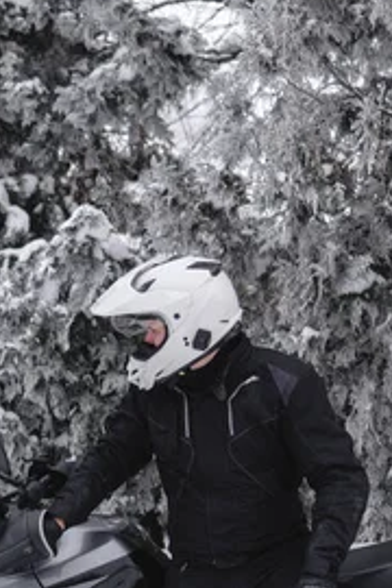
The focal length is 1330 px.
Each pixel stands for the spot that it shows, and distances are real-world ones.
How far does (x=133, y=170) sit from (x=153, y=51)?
0.95 metres

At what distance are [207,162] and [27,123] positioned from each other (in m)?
1.42

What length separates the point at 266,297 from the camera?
265 inches

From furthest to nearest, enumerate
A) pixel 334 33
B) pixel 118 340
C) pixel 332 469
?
pixel 118 340 → pixel 334 33 → pixel 332 469

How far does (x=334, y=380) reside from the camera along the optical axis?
6.55 m

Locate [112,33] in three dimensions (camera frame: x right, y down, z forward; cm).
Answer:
(-46, -142, 739)

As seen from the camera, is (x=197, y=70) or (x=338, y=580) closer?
(x=338, y=580)

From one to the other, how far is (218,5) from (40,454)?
2776mm

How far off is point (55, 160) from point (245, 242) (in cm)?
167

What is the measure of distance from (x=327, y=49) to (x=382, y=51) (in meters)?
0.24

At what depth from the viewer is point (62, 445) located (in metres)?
7.25

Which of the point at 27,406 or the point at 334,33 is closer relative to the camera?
the point at 334,33

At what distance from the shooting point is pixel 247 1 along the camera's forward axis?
628 cm

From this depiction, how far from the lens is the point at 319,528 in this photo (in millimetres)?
3987

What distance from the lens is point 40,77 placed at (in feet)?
25.4

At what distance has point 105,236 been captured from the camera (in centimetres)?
670

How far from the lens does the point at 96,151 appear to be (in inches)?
304

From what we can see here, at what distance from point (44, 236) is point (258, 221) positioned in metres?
1.71

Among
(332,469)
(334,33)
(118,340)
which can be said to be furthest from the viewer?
(118,340)

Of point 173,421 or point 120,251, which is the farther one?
point 120,251

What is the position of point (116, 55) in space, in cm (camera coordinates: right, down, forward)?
(-43, -128, 723)

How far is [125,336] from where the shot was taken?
7.10 meters

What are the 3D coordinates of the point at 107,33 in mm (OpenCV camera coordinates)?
(-501, -1471, 7642)
